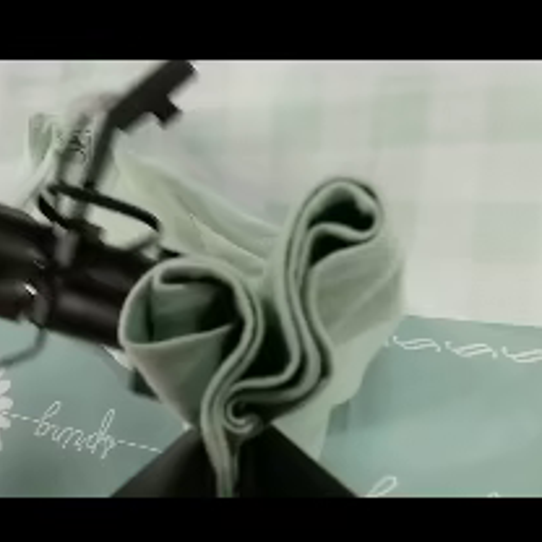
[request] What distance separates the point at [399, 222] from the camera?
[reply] about 43.8 centimetres
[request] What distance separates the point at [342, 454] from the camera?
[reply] about 43.6 centimetres
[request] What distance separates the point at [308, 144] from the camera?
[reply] about 47.6 centimetres
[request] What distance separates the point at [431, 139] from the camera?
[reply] about 43.7 centimetres
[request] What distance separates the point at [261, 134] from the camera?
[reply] about 49.5 centimetres
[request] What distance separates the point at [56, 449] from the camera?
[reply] about 54.6 centimetres
